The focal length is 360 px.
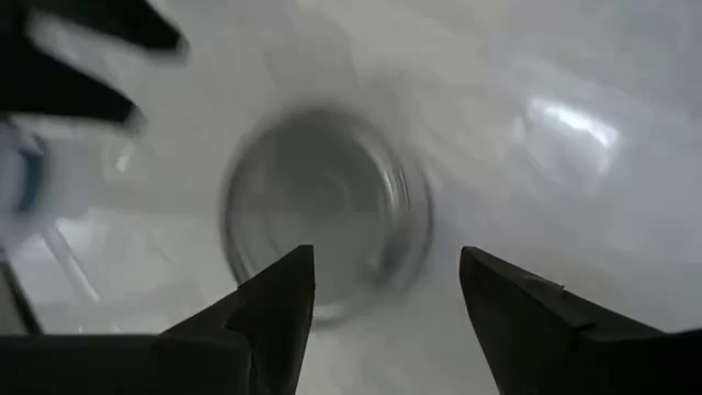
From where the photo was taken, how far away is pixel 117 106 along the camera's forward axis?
114mm

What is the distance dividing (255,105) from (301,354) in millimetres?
151

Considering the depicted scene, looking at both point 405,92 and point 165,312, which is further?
point 165,312

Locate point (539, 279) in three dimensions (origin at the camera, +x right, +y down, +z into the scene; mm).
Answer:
(43, 19, 82)

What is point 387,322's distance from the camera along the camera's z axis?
0.510 feet

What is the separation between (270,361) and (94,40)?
1.102 feet

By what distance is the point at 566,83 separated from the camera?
131 millimetres

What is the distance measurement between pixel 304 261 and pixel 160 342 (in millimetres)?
57

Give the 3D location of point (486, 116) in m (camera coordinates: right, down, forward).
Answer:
(0.053, -0.033, 0.143)

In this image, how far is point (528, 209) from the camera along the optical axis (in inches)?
5.26

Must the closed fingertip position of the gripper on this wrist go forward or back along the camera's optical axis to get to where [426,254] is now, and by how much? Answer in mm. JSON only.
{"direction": "forward", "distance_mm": 41}

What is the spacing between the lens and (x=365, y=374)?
15.9cm

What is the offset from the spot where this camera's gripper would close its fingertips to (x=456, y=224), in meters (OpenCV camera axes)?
(0.031, -0.008, 0.036)

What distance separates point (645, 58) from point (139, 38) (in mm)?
188

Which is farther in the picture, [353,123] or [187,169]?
[187,169]

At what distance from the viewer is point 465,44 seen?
0.149 m

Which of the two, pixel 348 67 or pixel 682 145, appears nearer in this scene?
pixel 682 145

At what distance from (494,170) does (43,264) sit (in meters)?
0.368

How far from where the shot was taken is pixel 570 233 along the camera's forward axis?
0.127 metres

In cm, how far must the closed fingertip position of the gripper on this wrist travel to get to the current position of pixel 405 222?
4.6

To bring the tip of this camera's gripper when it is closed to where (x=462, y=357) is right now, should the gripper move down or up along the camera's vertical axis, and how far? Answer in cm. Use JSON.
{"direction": "down", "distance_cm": 4.4}

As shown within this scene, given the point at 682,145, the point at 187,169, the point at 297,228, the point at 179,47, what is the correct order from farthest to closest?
the point at 187,169
the point at 297,228
the point at 179,47
the point at 682,145

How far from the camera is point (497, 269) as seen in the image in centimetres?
8.7

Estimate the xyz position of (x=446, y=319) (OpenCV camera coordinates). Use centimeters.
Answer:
(3.7, 4.9, 14.4)

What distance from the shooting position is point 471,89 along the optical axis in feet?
0.480

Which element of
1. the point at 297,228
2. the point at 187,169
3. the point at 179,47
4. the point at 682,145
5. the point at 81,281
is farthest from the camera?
the point at 81,281

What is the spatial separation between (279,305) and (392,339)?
97 mm
